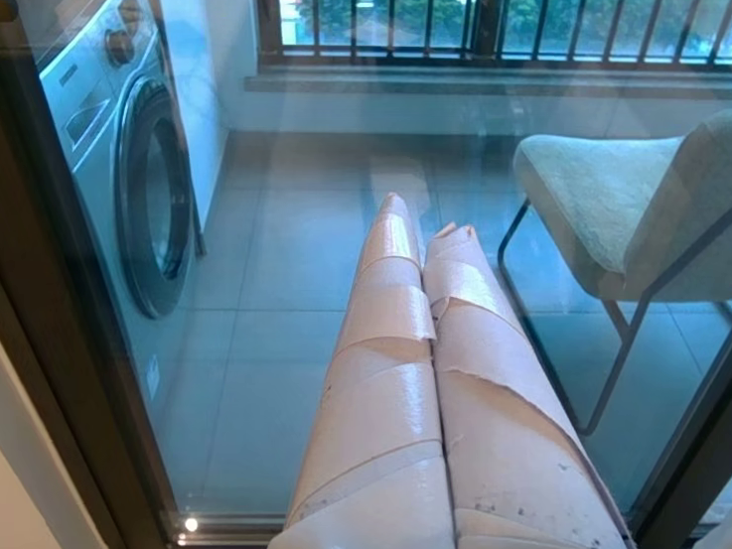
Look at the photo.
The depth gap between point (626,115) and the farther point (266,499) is 44.7 centimeters.
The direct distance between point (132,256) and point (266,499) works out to 53.6 centimeters.
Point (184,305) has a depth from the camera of 78.1 centimeters.
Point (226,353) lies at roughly 83.8 centimeters from the camera.
